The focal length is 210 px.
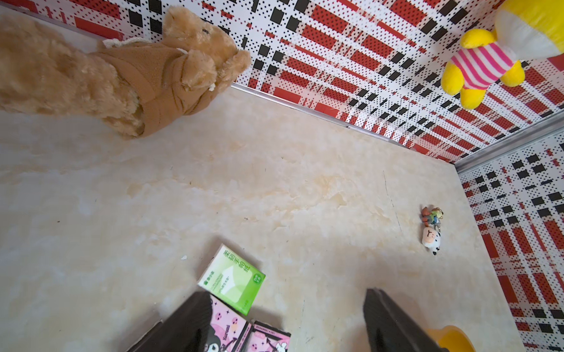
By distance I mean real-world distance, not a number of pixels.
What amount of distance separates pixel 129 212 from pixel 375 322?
1.023ft

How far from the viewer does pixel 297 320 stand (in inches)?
12.48

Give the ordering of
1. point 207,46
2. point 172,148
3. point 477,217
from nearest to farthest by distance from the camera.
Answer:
point 207,46, point 172,148, point 477,217

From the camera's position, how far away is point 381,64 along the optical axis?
1.535 ft

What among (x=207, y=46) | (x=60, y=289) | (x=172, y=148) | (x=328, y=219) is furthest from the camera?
(x=328, y=219)

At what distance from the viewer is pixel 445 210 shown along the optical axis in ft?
1.991

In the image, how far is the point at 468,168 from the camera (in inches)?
29.51

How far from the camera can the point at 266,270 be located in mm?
328

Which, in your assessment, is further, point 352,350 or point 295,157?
point 295,157

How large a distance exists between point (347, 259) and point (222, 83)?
0.363 metres

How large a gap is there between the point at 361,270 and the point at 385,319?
363mm

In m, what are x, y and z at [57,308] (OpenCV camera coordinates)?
(-0.232, 0.129, 0.226)

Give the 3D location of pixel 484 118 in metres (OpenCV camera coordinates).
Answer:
(0.577, -0.154, 0.602)

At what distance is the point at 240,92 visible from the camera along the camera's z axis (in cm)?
45.6

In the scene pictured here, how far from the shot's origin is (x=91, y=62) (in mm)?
210

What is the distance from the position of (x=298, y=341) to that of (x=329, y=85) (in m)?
0.484

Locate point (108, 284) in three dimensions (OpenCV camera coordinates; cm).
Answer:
(-19.9, 11.6, 24.9)

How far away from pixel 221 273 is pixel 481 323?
613 millimetres

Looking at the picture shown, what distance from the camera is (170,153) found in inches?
13.42

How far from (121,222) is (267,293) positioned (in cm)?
21.5

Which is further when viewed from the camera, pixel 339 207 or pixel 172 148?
pixel 339 207

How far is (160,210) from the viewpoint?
302 millimetres

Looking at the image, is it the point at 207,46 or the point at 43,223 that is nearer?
the point at 43,223
